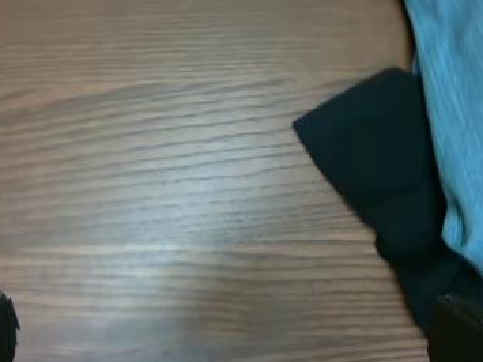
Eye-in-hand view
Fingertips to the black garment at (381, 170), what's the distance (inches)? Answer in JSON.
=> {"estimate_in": 10.0}
